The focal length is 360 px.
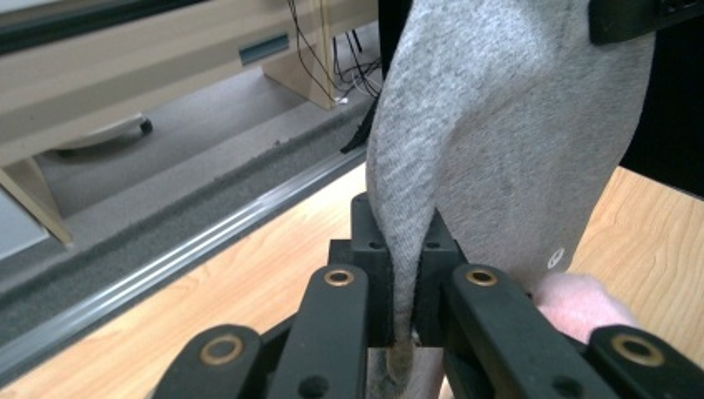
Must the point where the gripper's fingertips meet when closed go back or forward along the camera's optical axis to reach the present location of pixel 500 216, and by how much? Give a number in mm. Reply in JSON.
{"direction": "forward", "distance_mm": 53}

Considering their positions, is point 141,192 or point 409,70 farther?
point 141,192

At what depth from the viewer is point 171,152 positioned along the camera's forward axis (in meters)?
1.52

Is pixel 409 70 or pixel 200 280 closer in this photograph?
pixel 409 70

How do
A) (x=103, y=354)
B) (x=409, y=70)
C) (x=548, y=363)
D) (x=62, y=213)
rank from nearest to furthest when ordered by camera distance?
(x=548, y=363)
(x=409, y=70)
(x=103, y=354)
(x=62, y=213)

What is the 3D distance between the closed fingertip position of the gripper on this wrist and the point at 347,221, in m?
0.32

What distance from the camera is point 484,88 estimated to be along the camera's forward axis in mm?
85

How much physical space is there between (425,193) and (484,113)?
31mm

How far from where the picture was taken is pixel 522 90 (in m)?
0.10

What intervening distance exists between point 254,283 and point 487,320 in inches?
13.78

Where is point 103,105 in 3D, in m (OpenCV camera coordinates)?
(-0.752, -0.284, 1.080)

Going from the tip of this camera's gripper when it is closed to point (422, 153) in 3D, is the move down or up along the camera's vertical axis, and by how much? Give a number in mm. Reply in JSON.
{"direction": "up", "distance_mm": 17}

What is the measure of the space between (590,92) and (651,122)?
122.8 centimetres

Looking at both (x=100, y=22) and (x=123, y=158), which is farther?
(x=123, y=158)

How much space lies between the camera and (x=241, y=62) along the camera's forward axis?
1311 millimetres

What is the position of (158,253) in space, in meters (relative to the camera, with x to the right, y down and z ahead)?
(-0.625, 0.173, 1.155)

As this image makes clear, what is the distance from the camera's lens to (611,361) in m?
0.05

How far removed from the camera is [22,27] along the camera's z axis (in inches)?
24.96

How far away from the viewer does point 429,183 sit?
0.08 metres

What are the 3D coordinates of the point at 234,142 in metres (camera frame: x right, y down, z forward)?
(-0.506, -0.247, 1.548)

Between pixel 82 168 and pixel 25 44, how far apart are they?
978 mm

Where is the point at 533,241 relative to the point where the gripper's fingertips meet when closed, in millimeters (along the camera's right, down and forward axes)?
(93, 16, 90)

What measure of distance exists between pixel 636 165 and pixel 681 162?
11.3 centimetres

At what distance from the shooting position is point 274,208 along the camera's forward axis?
1269 millimetres

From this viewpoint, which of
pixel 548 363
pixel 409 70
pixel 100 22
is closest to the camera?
pixel 548 363

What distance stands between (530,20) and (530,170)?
0.09 metres

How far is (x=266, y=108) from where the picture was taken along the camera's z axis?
5.654 ft
